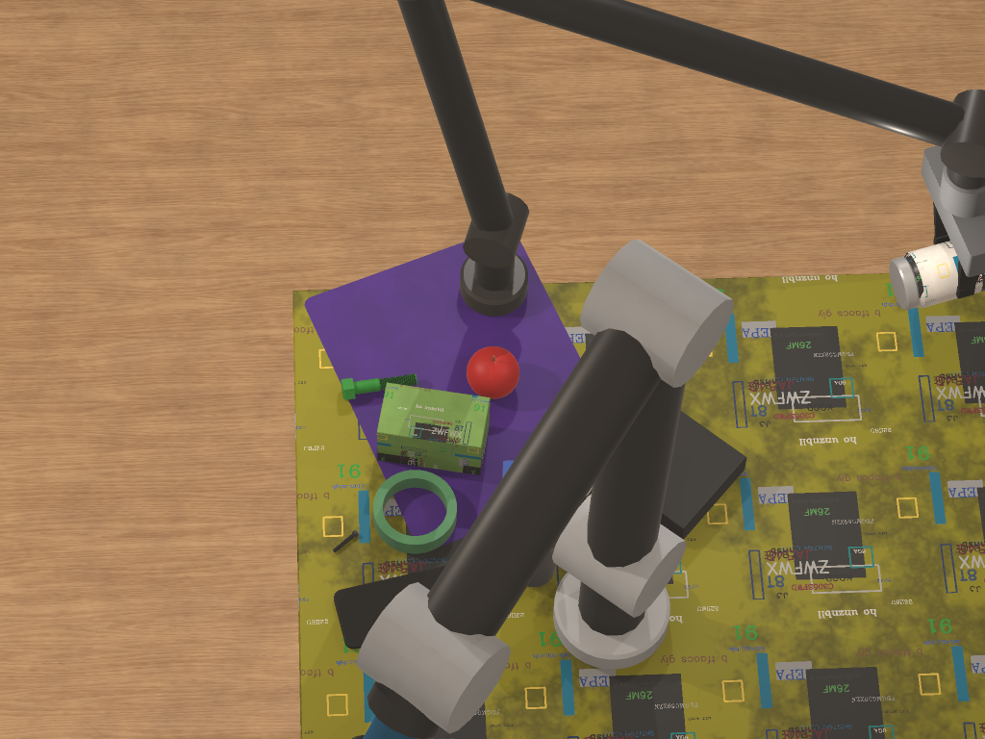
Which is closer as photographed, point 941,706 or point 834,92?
point 834,92

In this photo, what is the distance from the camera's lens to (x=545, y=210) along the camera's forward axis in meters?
4.927

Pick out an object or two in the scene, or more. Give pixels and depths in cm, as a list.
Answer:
- box (433, 428): 365.1 cm
- bolt (373, 385): 373.7 cm

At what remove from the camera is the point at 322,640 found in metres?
3.594

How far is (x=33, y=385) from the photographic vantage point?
4.754 metres

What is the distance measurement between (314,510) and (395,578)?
13.5cm

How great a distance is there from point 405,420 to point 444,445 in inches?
2.16

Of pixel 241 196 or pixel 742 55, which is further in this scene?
pixel 241 196

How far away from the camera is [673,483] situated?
366.5 cm

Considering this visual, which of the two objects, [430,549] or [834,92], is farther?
[430,549]

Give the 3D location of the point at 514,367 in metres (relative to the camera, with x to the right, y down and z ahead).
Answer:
(0.026, -0.003, 3.719)

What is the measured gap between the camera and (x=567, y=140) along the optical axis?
196.54 inches

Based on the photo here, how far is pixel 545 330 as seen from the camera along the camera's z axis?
380.2 cm

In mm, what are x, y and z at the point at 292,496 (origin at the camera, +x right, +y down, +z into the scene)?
(-300, 190, 4671)

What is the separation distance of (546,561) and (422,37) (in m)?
0.627

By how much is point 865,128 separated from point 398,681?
2.251 meters

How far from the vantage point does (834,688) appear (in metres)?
3.578

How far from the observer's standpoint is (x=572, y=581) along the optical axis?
359.9 centimetres
